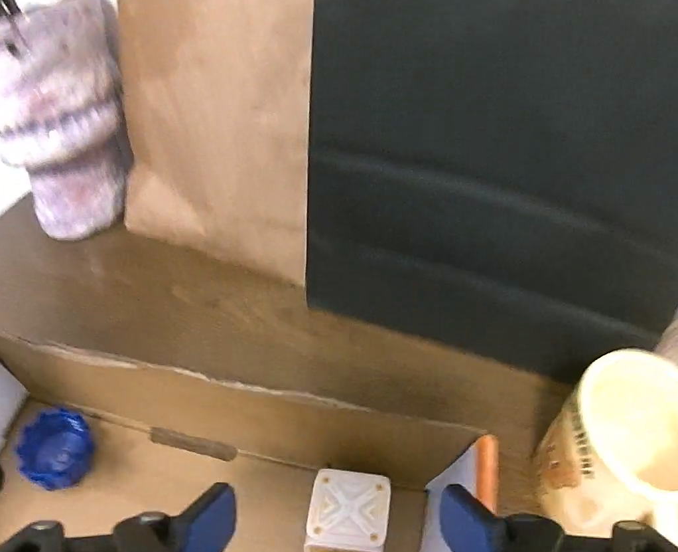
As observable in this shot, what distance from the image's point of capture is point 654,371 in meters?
0.243

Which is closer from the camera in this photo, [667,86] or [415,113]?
[667,86]

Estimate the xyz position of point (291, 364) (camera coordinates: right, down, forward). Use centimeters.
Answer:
(-3.3, 6.1, 34.0)

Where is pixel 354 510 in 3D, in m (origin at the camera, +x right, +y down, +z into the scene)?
(0.008, 0.114, 0.223)

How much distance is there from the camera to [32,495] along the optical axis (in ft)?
0.808

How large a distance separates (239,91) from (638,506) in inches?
14.22

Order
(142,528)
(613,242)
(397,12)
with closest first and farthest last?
(142,528) < (397,12) < (613,242)

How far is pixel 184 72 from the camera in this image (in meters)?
0.354

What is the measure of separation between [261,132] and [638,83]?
0.820 feet

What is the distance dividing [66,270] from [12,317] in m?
0.069

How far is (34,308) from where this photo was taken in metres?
0.381

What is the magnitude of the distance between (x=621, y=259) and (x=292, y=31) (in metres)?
0.252

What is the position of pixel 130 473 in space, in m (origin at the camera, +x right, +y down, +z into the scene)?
(-0.129, 0.115, 0.264)

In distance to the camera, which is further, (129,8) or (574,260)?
(129,8)

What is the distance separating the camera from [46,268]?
42.3 centimetres

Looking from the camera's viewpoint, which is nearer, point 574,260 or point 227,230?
point 574,260

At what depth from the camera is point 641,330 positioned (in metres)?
0.284

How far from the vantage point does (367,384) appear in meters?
0.328

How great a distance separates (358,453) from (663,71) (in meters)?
0.262

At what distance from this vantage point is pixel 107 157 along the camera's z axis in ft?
1.433

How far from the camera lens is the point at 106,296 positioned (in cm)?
39.1

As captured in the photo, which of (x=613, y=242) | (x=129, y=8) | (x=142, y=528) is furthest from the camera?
(x=129, y=8)

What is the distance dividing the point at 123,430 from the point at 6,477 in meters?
0.093
